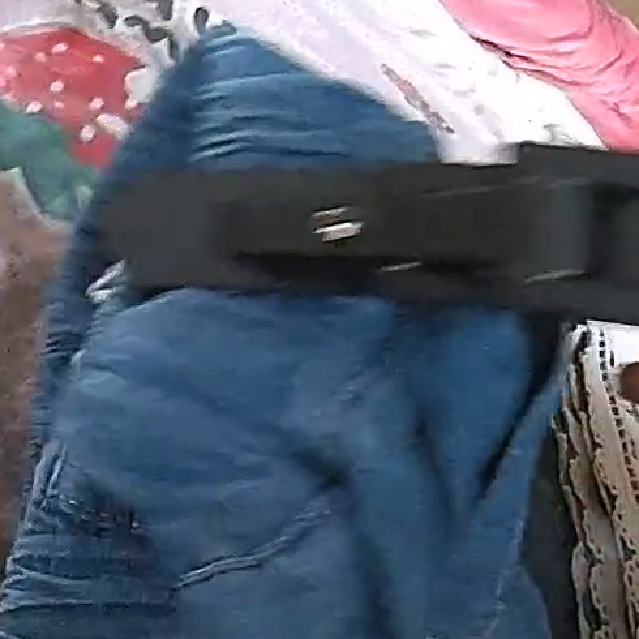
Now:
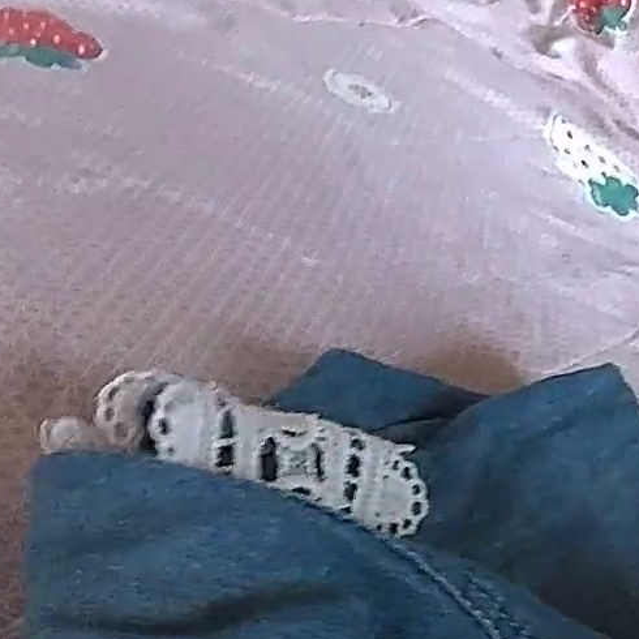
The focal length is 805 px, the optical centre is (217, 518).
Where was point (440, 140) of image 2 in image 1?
hidden
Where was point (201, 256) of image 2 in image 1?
hidden
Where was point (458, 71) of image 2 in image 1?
hidden
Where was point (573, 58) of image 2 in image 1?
out of view
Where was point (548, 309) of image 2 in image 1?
out of view
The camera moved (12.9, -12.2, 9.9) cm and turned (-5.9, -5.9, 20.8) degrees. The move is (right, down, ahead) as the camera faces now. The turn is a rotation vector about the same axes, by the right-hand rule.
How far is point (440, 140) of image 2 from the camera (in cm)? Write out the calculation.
In image 1: hidden, so can't triangulate
Depth by eye ≈ 33.3 cm
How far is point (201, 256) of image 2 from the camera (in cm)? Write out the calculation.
In image 1: hidden, so can't triangulate
Depth by eye ≈ 22.8 cm
